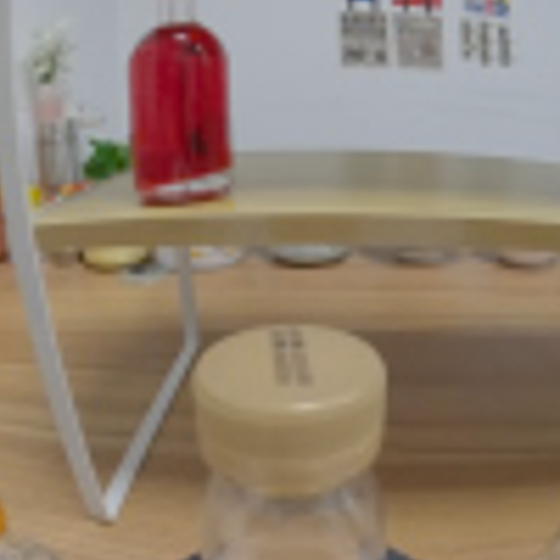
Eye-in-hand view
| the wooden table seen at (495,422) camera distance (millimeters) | 293 |
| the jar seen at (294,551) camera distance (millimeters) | 83 |
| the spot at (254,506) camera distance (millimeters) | 84 |
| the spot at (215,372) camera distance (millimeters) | 86 |
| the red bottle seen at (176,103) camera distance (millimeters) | 162 |
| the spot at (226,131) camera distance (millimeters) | 179 |
